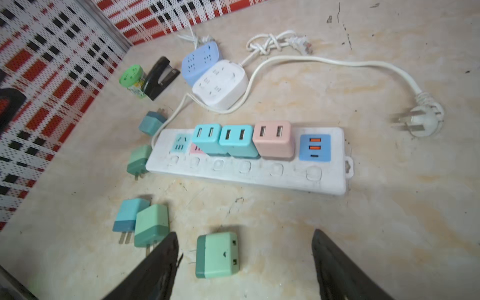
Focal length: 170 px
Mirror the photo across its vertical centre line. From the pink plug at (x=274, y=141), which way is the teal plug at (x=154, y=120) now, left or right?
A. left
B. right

B.

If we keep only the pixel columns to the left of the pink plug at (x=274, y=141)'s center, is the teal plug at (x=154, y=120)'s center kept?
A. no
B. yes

B.

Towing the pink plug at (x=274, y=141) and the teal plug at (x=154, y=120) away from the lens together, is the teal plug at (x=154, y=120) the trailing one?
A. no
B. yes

A.

